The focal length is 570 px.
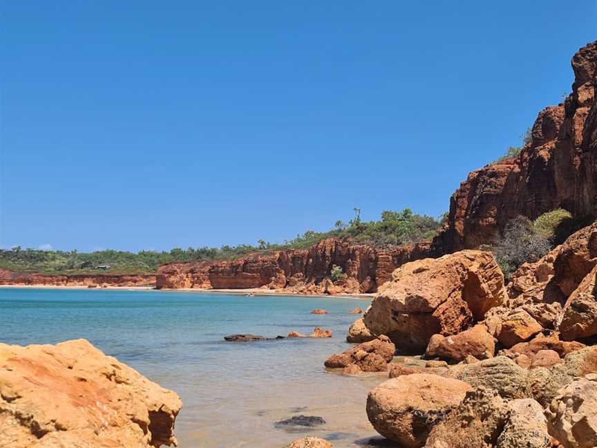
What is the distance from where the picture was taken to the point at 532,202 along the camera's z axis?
153 feet

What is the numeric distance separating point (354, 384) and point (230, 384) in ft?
8.83

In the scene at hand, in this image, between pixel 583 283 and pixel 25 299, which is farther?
pixel 25 299

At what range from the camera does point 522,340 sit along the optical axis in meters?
13.2

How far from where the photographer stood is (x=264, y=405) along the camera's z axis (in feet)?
33.2

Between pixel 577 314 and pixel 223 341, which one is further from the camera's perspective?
pixel 223 341

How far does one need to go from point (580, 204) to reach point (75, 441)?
112 ft

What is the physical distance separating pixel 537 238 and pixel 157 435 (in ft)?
102

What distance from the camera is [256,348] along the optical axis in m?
19.2

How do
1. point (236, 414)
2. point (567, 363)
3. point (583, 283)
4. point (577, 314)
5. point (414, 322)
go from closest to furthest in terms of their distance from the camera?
point (567, 363), point (236, 414), point (577, 314), point (583, 283), point (414, 322)

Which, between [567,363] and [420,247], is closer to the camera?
[567,363]

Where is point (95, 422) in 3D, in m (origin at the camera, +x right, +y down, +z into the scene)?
(-1.65, 1.62, 4.66)

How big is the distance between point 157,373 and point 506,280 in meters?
23.2

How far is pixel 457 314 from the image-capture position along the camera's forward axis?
1638 centimetres

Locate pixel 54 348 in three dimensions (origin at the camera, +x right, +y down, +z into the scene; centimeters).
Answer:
(-220, 112, 517)

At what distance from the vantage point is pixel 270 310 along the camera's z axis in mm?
44844

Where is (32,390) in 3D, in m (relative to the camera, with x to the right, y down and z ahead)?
(-2.00, 1.26, 4.31)

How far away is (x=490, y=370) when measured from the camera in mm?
7535

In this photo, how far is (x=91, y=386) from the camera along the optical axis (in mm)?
5016

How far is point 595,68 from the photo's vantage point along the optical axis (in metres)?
37.0

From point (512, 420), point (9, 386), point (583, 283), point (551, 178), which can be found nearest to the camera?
point (9, 386)

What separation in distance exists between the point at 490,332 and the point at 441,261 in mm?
3316

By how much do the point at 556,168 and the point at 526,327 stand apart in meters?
31.0
